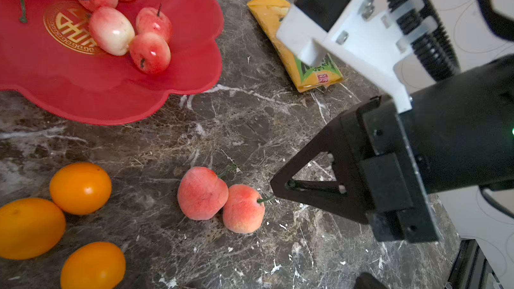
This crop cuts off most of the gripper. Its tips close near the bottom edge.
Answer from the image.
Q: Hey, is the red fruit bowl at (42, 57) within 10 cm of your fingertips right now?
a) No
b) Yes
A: a) No
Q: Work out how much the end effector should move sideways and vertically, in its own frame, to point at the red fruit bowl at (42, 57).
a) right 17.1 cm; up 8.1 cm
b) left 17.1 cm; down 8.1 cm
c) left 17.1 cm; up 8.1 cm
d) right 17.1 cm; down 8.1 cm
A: c) left 17.1 cm; up 8.1 cm
